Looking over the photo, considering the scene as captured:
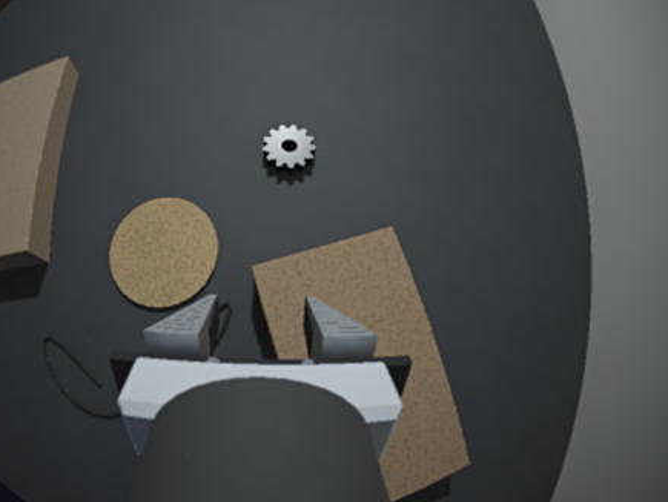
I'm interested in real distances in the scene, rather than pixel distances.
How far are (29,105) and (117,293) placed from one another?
22.5cm

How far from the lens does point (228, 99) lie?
29.0 centimetres

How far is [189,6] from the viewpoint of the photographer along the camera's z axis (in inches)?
13.14

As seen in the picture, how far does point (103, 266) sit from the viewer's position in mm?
224

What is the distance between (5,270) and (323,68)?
367 mm

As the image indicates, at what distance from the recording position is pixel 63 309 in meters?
0.207

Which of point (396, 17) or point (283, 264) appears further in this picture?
point (396, 17)

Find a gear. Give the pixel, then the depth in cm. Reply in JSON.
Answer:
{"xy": [289, 142], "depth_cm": 27.6}

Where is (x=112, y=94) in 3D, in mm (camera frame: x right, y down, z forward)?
(-221, -163, 275)

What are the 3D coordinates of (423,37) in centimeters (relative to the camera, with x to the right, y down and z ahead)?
(12.2, -26.4, 36.8)

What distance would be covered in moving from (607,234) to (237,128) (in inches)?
20.99

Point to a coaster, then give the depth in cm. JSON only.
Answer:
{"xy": [163, 252], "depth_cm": 23.2}

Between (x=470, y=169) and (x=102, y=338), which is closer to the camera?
(x=102, y=338)

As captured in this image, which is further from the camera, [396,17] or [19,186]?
[396,17]

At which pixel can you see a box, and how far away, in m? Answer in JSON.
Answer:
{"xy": [392, 312], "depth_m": 0.219}

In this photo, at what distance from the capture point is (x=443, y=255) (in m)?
0.274

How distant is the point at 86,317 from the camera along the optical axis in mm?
209

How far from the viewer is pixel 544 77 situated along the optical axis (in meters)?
0.395

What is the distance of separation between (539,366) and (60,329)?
400mm

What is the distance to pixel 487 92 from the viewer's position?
35.3 centimetres
